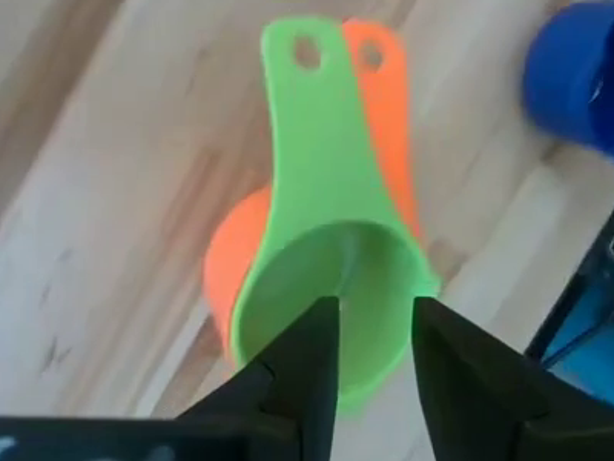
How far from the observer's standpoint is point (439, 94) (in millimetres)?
239

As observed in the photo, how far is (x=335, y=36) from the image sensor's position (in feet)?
0.53

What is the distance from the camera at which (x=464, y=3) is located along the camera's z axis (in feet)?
0.75

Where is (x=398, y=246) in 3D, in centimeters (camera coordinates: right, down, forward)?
(3.4, 0.6, 18.4)

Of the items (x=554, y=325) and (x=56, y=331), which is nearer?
(x=56, y=331)

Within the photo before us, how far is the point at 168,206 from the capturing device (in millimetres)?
202

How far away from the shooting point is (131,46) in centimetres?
17.8

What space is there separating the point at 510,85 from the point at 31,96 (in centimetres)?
21.8

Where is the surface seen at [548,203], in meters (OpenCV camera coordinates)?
(0.150, -0.017, 0.300)

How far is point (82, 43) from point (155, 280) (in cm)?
9.3

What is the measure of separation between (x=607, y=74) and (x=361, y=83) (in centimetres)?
17.9

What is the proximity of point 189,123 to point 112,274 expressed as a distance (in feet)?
0.22

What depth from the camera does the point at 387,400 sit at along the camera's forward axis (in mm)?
296

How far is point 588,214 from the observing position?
320mm

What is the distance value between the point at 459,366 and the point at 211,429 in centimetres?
5.1

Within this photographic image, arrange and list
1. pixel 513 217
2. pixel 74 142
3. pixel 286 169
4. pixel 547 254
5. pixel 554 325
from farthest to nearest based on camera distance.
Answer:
1. pixel 554 325
2. pixel 547 254
3. pixel 513 217
4. pixel 74 142
5. pixel 286 169

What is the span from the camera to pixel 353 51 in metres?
0.17

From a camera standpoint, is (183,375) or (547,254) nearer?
(183,375)

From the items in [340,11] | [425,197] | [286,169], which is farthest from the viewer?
[425,197]

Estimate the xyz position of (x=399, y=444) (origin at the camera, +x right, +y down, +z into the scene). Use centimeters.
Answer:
(6.0, 13.8, 31.6)

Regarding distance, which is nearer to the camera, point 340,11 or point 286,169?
point 286,169

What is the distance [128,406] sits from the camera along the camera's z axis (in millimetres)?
225

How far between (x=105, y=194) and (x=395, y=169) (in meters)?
0.11
